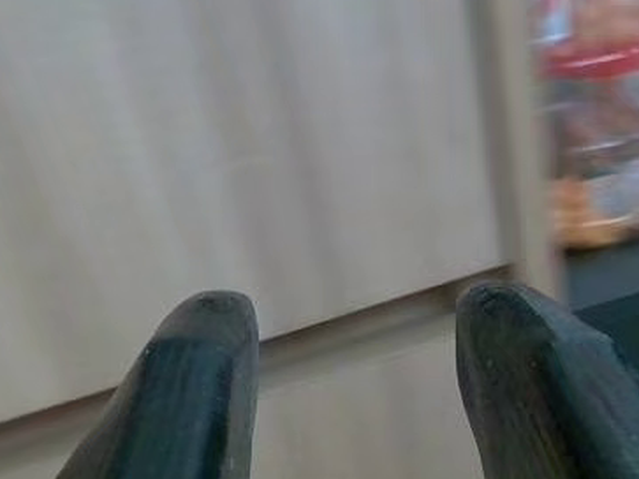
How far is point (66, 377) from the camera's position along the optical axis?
0.845 ft

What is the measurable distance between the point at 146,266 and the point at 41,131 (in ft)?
0.19

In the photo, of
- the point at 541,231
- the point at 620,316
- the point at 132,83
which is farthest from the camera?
the point at 620,316

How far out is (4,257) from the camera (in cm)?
23.5

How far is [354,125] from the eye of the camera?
0.24m

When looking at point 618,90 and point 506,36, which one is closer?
point 506,36

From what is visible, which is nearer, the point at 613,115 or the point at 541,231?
the point at 541,231

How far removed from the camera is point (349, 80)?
0.782 ft

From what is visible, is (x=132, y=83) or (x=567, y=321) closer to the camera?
(x=567, y=321)

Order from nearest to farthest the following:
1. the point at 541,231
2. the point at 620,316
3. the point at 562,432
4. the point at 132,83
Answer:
the point at 562,432 → the point at 132,83 → the point at 541,231 → the point at 620,316

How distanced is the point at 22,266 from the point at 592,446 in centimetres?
21.7

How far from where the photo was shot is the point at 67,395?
26.1cm

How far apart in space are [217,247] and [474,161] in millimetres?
97

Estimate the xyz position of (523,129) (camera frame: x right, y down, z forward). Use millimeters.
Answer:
(73, -40, 259)

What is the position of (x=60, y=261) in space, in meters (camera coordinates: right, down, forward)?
(-0.088, 0.007, 0.240)

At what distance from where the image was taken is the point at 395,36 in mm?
236

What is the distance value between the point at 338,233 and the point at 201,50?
8.0 centimetres

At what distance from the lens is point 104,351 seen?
25.6 centimetres

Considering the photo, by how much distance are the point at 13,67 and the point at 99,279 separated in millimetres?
75

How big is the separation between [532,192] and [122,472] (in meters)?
0.23

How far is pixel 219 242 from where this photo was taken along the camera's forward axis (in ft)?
0.82

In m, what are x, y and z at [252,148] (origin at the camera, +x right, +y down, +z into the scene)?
(-0.023, -0.030, 0.240)

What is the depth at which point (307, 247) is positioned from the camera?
258mm
